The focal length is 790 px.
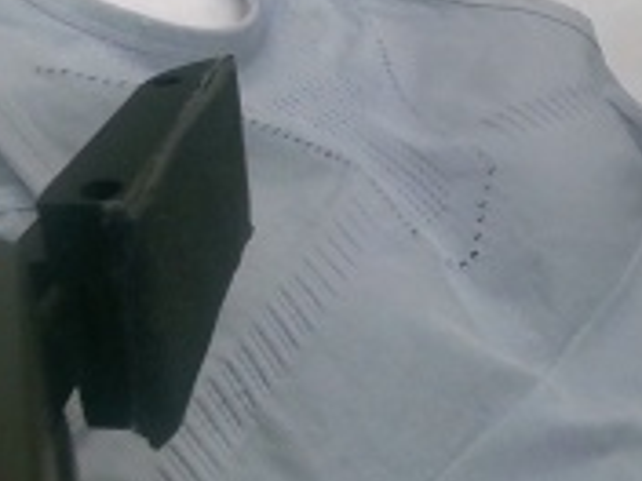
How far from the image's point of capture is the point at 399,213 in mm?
318

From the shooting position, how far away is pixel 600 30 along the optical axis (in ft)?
1.430

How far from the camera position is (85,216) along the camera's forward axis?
80mm

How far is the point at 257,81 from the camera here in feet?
1.140

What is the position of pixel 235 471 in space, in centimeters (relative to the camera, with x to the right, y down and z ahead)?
(-2.4, 6.9, 24.7)

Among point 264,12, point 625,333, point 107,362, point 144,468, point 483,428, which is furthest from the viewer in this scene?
point 264,12

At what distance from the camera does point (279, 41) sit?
0.367 meters

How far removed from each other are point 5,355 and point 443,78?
13.17 inches

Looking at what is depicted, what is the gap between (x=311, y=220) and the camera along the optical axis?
1.013 feet

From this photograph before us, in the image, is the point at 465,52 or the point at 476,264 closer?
the point at 476,264

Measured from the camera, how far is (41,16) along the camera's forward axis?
1.077 feet

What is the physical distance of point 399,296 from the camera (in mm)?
296

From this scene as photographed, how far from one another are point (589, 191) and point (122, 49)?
0.210 m

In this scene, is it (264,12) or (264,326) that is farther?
(264,12)

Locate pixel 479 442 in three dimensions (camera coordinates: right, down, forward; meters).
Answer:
(0.055, 0.069, 0.269)

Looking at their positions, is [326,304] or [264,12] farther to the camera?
[264,12]

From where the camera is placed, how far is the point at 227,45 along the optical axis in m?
0.347

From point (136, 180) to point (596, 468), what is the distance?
23.9 cm

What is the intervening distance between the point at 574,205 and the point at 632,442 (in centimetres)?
10.6

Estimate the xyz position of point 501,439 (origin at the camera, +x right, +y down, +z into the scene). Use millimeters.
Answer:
(63, 68, 271)

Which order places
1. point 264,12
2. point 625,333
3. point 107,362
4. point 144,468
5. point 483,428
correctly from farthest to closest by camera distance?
1. point 264,12
2. point 625,333
3. point 483,428
4. point 144,468
5. point 107,362

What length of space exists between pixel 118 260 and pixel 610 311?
0.271m
